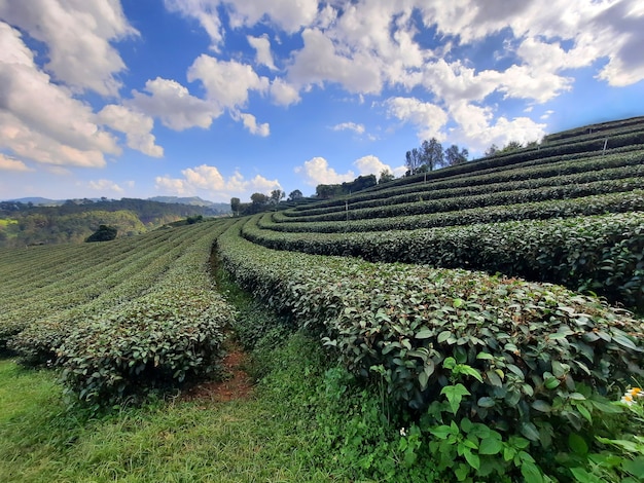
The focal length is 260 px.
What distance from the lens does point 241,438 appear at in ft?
9.44

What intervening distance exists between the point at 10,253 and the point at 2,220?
60177 millimetres

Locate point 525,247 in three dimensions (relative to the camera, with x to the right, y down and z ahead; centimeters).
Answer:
(374, 10, 486)

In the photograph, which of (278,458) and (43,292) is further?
(43,292)

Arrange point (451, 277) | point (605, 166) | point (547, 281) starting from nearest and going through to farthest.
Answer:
point (451, 277) < point (547, 281) < point (605, 166)

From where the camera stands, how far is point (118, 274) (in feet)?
46.2

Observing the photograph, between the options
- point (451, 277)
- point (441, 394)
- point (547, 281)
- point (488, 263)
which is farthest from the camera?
point (488, 263)

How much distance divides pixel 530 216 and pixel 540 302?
7193 millimetres

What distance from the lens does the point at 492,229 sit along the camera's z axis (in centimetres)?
571

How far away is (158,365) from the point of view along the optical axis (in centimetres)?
351

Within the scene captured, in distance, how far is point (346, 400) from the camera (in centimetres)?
297

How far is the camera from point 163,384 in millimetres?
3613

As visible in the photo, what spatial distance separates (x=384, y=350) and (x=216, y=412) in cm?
245

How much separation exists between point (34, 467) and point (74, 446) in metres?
0.28

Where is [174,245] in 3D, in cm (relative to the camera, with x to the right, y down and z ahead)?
(-1332, 32, 2381)

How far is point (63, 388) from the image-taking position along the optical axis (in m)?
3.63

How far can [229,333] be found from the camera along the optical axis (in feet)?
19.7

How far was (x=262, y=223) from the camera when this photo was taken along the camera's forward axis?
2756cm

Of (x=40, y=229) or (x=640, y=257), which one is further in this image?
(x=40, y=229)

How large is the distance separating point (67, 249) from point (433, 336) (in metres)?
50.3

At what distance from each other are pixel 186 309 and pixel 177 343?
1131mm

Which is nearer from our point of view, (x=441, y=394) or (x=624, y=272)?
(x=441, y=394)

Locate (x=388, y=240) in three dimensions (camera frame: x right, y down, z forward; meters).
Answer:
(1.98, -0.02, 7.89)
